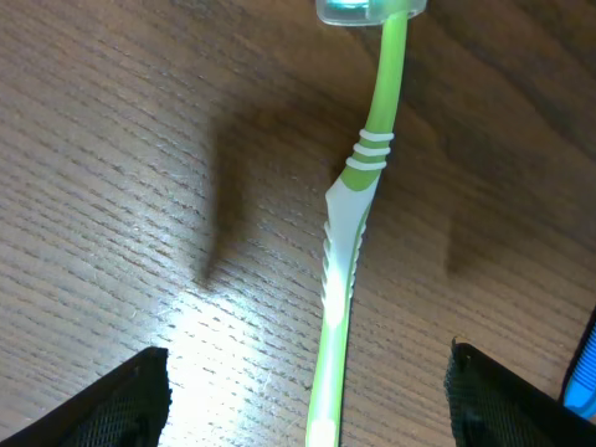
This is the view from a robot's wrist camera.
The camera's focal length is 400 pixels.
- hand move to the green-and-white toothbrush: Right by 1.4 cm, up by 3.3 cm, forward by 2.7 cm.
